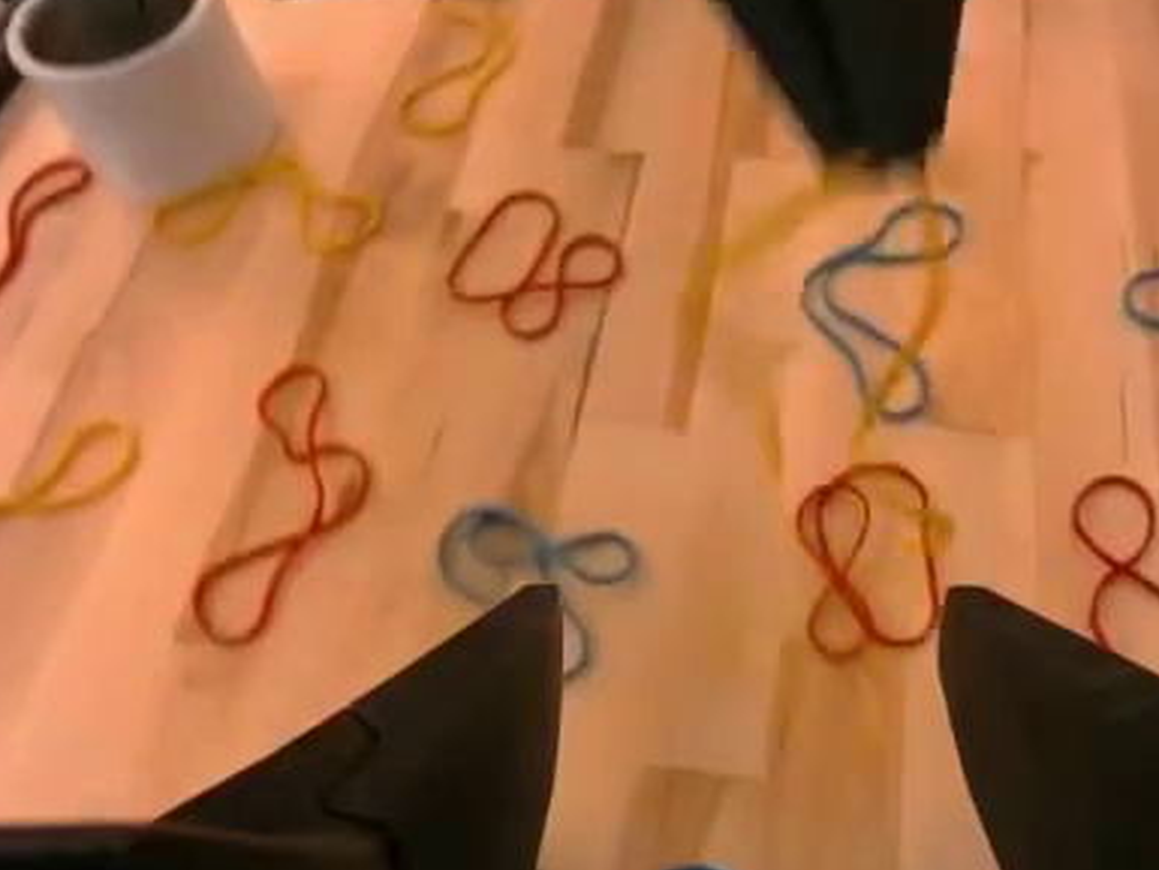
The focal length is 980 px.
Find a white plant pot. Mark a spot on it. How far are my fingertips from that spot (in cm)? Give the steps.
Where the fingertips would meet: pixel (758, 628), depth ~ 11.0 cm
White plant pot: pixel (167, 112), depth ~ 44.2 cm
Forward = object depth - fingertip depth = 44.2 - 11.0 = 33.2 cm
Right of the fingertips ~ -23.9 cm
Down from the fingertips ~ -17.7 cm
Distance = sqrt(forward**2 + right**2 + down**2) = sqrt(33.2**2 + (-23.9)**2 + (-17.7)**2) = 44.6 cm
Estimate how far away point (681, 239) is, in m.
0.437
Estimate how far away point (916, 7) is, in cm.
13.1
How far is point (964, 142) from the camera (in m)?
0.455
